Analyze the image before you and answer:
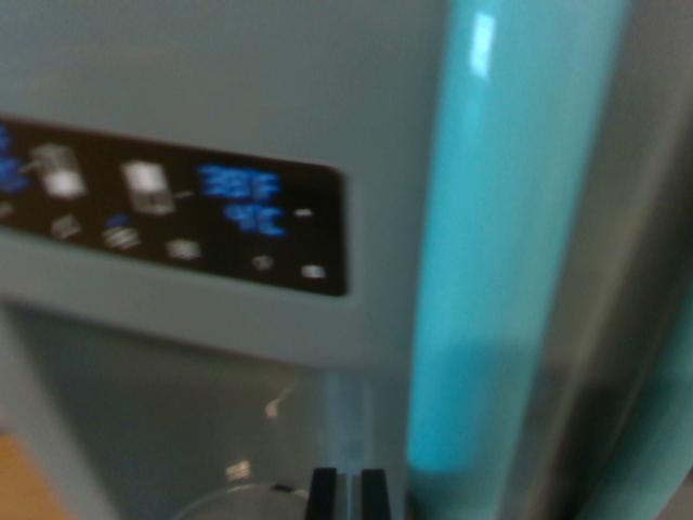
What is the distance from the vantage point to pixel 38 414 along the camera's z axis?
22.0 centimetres

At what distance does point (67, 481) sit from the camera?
9.64 inches

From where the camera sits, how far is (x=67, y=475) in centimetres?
24.2

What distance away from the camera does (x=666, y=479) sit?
20.2cm

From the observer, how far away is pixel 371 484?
0.451 ft
